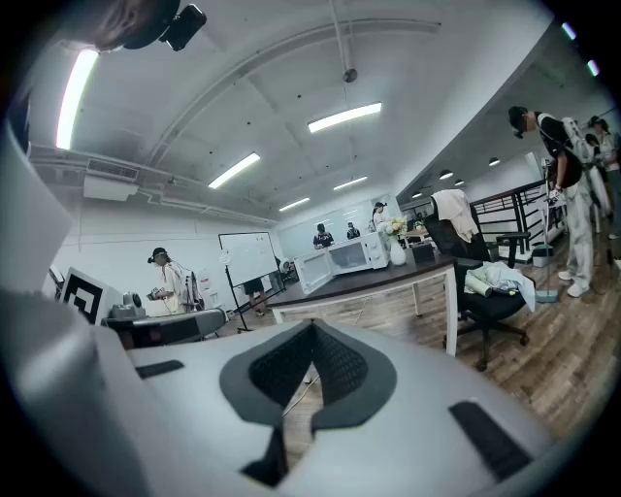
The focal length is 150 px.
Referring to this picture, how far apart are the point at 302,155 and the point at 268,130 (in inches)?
59.61

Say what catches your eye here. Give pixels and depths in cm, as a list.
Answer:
- microwave (341, 260): 117.5 cm

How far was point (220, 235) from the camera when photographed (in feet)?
7.220

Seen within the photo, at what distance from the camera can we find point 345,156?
4.630 metres

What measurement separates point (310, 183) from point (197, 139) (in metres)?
4.305

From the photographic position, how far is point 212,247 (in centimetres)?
349.1

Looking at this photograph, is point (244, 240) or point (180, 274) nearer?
point (180, 274)

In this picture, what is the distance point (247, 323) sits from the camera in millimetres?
2760

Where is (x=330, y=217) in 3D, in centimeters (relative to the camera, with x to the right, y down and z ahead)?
(66.4, -118.6, 564.4)

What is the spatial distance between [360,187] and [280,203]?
132.46 inches

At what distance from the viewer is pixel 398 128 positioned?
3.055m

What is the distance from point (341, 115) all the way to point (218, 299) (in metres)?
4.597

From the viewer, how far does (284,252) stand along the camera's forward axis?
5.877 metres

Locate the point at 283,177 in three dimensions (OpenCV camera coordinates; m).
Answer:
(-1.059, -2.536, 4.869)

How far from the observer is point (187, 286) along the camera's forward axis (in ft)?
5.392

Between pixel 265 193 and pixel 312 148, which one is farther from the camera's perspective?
pixel 265 193

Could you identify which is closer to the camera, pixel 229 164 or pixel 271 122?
pixel 271 122

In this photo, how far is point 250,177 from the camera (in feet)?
13.680
